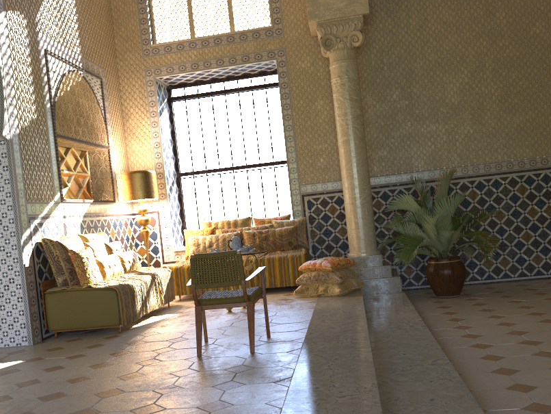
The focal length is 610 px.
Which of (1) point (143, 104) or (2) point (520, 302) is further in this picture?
(1) point (143, 104)

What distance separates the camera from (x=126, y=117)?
1391 centimetres

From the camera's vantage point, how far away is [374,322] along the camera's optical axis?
29.7 ft

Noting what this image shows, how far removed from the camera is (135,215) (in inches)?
547

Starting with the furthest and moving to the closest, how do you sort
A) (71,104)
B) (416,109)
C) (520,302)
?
(416,109) → (71,104) → (520,302)

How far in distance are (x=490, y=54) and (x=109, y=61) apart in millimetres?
8218

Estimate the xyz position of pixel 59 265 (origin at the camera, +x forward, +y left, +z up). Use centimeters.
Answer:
(953, 346, -93)

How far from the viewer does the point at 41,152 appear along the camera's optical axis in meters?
9.90

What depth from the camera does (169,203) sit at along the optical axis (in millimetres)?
13912

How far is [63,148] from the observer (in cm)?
1138

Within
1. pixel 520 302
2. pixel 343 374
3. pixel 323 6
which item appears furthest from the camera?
pixel 323 6

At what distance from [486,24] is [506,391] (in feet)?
30.5

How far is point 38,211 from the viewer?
9.58 m

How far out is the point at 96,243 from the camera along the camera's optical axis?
10.5 metres

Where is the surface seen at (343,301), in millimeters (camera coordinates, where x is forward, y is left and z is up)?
(10205, -1143, -1590)

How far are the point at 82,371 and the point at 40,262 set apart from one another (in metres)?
3.13

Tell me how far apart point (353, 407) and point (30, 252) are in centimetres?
629

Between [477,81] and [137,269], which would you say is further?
[477,81]

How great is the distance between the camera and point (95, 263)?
32.0 feet

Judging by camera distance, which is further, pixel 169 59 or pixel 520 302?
pixel 169 59

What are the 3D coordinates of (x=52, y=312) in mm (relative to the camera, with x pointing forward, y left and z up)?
(9251, 3473, -1638)

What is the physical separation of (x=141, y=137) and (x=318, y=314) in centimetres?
682

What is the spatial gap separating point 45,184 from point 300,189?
5.61m
